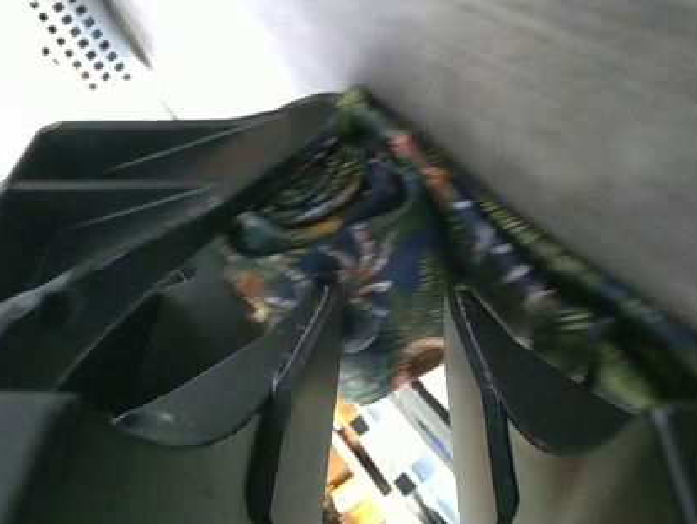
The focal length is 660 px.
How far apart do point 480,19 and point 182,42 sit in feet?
0.931

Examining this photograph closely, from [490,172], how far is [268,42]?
11.1 centimetres

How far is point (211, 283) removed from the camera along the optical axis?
0.632 feet

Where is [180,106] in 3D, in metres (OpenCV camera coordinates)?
(-0.138, -0.128, 0.549)

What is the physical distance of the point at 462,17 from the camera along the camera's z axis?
10.6cm

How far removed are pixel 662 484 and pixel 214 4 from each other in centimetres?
24.4

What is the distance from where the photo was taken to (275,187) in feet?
0.520

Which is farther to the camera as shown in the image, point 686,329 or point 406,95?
point 406,95

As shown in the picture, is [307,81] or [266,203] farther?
[307,81]

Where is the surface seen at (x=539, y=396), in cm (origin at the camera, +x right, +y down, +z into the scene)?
(2.4, 1.7, 8.2)

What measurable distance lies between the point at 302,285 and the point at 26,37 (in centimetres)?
46.1

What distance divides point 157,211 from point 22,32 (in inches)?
16.82

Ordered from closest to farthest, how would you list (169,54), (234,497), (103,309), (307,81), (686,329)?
1. (234,497)
2. (686,329)
3. (103,309)
4. (307,81)
5. (169,54)

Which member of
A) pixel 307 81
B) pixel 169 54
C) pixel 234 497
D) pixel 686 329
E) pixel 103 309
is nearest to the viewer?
pixel 234 497

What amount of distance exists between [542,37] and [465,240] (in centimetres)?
5.7

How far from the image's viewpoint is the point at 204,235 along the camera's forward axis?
15.2 cm

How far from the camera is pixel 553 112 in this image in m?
0.101

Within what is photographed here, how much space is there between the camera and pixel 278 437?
0.080 metres

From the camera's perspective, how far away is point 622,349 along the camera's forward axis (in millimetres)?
119

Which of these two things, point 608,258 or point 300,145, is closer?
point 608,258

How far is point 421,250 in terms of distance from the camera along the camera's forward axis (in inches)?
5.76

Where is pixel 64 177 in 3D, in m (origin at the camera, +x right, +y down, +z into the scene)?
(-0.074, -0.022, 0.178)

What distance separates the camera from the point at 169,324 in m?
0.190
